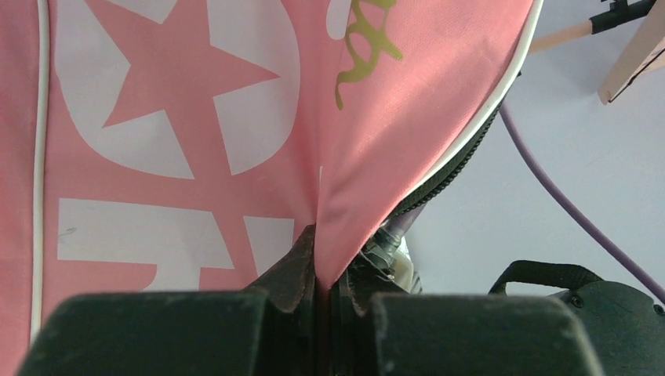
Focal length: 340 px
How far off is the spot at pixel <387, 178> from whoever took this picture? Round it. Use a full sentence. The depth of the spot at pixel <387, 178> is 9 centimeters.
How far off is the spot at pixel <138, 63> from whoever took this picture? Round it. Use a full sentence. The depth of the spot at pixel <138, 63> is 18 centimeters.
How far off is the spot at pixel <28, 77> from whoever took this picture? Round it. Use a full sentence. The depth of the spot at pixel <28, 77> is 18 centimeters.
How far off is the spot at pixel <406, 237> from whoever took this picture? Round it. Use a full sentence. The depth of the spot at pixel <406, 237> is 86 centimeters.
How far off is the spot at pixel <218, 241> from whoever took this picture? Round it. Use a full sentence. The depth of the spot at pixel <218, 241> is 20 centimeters.
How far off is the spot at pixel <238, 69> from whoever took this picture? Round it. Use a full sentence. The depth of the spot at pixel <238, 69> is 19 centimeters.
